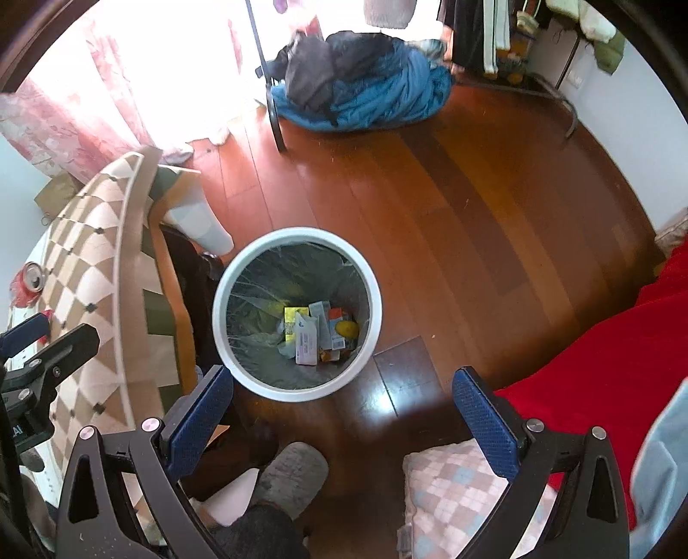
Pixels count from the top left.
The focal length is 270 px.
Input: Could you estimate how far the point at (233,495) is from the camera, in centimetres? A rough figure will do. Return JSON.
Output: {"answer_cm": 28}
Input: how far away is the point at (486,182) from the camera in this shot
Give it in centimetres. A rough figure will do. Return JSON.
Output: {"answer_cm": 70}
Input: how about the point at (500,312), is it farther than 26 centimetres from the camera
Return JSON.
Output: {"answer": true}
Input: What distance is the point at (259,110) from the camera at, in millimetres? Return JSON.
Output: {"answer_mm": 890}
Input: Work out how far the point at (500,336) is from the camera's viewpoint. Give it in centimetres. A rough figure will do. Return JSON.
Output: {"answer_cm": 58}
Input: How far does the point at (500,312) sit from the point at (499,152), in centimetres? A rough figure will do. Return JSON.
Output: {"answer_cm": 60}
